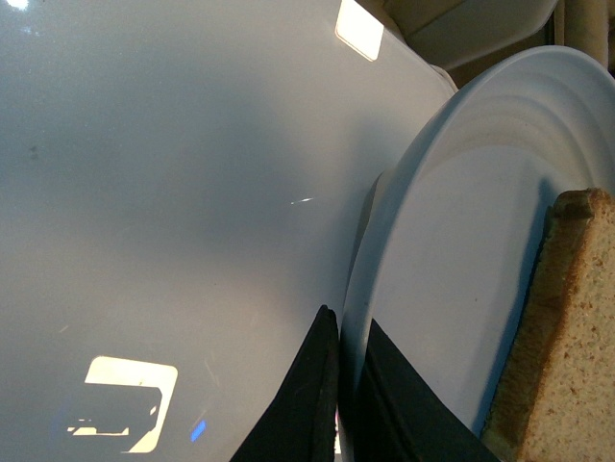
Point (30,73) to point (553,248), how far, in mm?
Roughly 384 mm.

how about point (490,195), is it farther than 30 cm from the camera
No.

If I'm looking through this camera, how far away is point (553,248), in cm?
Roughly 15.4 cm.

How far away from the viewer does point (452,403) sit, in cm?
Roughly 13.4 cm.

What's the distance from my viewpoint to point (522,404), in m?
Roughly 0.134 m.

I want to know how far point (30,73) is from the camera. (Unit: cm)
Roughly 30.8 cm.

